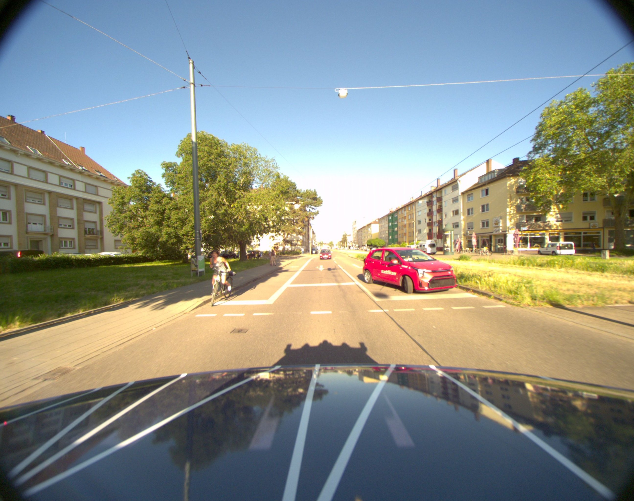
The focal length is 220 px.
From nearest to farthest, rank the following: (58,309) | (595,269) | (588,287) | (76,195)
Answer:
(58,309), (588,287), (595,269), (76,195)

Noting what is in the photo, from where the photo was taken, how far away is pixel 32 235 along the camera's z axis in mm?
30003

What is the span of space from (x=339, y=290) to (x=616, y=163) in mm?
35596

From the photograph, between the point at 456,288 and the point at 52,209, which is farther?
the point at 52,209

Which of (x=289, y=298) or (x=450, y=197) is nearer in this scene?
(x=289, y=298)

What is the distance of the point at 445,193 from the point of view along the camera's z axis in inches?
2077

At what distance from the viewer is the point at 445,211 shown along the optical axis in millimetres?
52679

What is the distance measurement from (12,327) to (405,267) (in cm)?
934

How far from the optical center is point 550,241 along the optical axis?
34415mm

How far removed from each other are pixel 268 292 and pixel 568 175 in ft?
132

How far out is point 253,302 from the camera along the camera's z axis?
7.29 meters

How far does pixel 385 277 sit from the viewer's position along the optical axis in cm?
827

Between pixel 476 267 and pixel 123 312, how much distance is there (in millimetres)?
16987

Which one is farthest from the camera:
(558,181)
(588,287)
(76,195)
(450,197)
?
(450,197)

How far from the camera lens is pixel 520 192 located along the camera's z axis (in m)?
35.0

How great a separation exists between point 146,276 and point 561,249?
44.5 m

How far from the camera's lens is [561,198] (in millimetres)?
33530

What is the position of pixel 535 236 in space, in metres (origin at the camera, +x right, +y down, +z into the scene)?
(37.58, -2.77, 38.44)

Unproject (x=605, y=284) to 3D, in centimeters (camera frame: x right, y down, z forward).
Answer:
(962, 105, 747)

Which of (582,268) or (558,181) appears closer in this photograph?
(582,268)

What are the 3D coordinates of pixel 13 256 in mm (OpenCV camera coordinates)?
(-21968, 291, 16045)

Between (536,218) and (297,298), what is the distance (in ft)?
157

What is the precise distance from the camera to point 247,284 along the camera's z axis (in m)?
10.7
